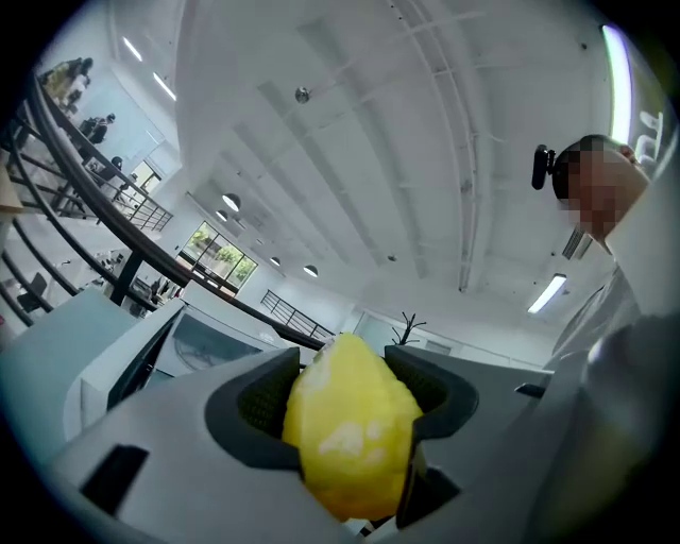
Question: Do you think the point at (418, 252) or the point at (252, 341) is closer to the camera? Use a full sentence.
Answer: Looking at the point at (418, 252) and the point at (252, 341), what sits nearer the lens is the point at (252, 341).

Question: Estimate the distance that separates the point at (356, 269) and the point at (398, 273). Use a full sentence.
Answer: distance from the point at (356, 269) to the point at (398, 273) is roughly 5.1 ft

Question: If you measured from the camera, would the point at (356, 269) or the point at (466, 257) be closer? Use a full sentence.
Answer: The point at (356, 269) and the point at (466, 257) differ in depth, and the closer of them is the point at (466, 257).

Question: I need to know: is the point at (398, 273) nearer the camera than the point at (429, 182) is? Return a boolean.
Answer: False

